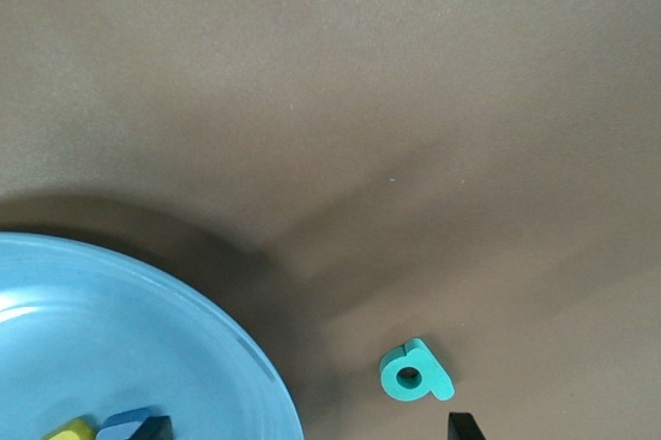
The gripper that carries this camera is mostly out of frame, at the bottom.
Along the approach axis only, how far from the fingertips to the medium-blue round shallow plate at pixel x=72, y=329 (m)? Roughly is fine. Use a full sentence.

The forward distance from the fingertips along the gripper's pointing direction to the medium-blue round shallow plate at pixel x=72, y=329 is 0.02 m.

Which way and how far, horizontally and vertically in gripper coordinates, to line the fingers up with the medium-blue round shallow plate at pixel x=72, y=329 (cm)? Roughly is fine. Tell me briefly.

Move 10 cm left and 3 cm up.

